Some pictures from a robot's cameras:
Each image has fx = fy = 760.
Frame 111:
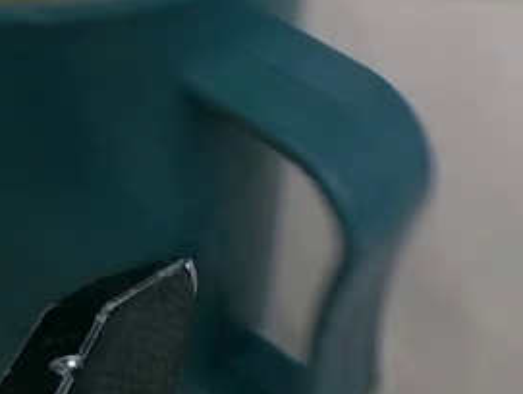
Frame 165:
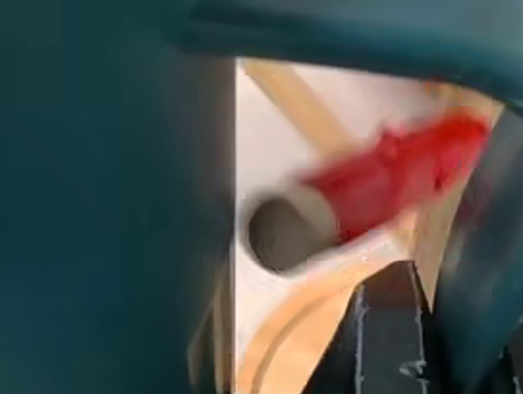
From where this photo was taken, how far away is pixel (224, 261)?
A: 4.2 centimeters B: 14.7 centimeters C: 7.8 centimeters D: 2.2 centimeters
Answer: C: 7.8 centimeters
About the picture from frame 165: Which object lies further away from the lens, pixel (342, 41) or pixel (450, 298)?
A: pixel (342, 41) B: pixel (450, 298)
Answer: B: pixel (450, 298)
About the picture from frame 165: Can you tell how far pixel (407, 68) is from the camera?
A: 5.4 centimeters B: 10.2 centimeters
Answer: A: 5.4 centimeters
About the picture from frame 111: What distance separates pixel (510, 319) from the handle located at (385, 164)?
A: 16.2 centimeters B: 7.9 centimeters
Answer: B: 7.9 centimeters
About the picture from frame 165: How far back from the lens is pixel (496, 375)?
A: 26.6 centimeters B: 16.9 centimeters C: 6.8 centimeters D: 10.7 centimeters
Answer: C: 6.8 centimeters
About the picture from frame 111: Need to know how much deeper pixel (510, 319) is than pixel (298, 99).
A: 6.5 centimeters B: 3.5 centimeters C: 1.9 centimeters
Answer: A: 6.5 centimeters
